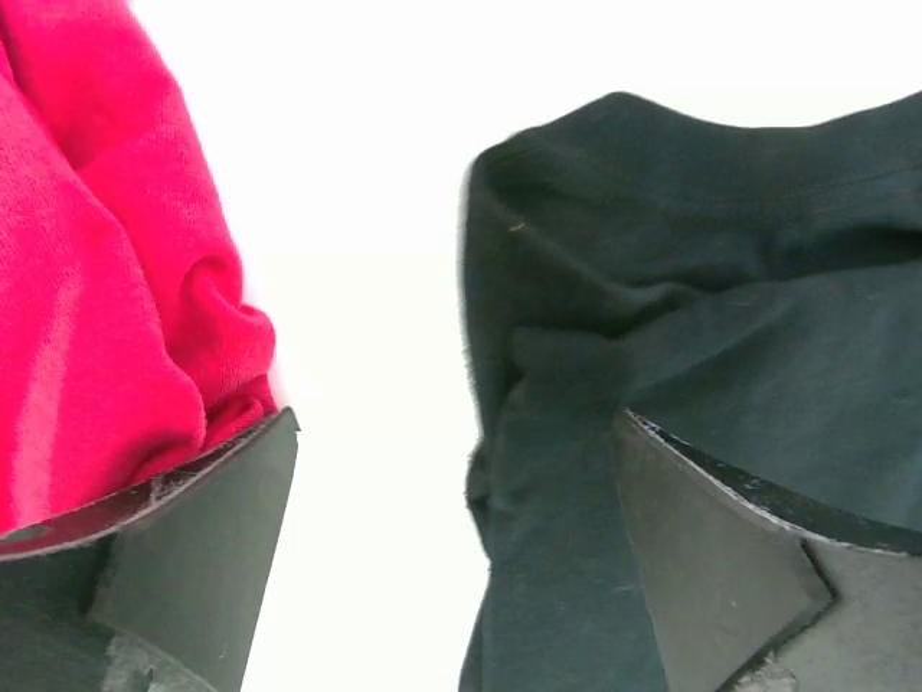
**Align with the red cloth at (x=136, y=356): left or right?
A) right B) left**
B

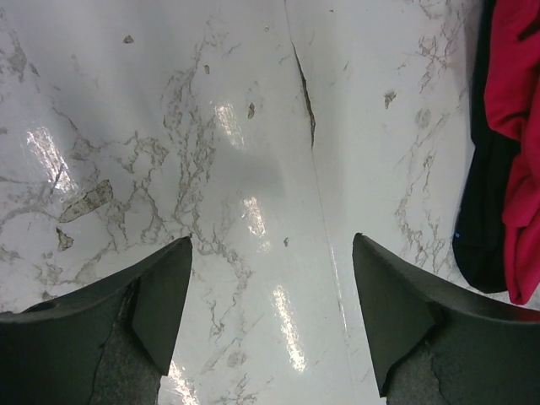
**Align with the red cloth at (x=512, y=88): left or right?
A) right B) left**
A

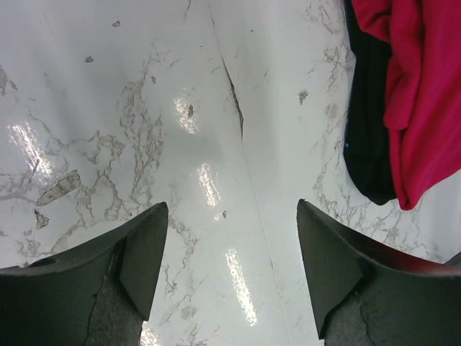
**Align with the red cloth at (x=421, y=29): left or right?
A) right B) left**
A

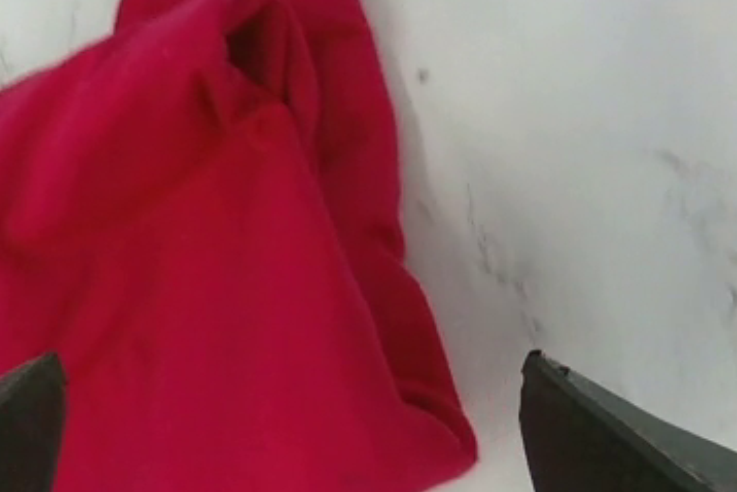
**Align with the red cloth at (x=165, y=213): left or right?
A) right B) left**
B

